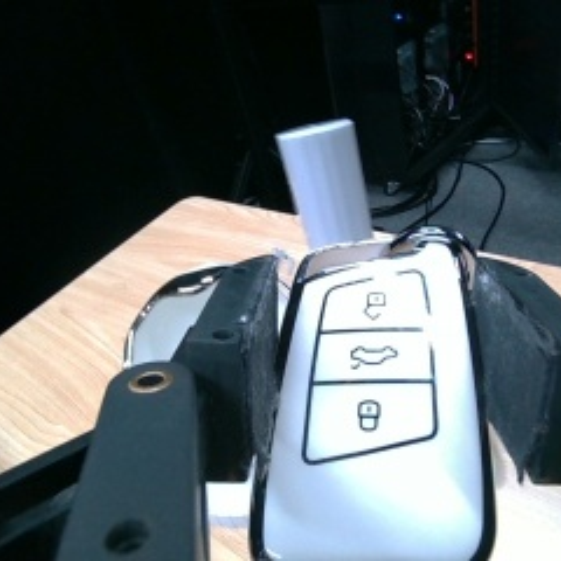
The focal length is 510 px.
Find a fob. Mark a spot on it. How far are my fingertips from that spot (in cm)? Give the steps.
Where the fingertips would meet: pixel (373, 309), depth ≈ 11.2 cm
Fob: pixel (372, 485), depth ≈ 8.2 cm
Forward = object depth − fingertip depth = 8.2 − 11.2 = -3.0 cm
Right of the fingertips ≈ -0.2 cm
Down from the fingertips ≈ 2.7 cm
Straight-line distance = √(forward² + right² + down²) = √((-3.0)² + (-0.2)² + 2.7²) = 4.0 cm
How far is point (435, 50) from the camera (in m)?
1.818
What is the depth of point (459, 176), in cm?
187.9
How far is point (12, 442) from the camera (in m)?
0.431
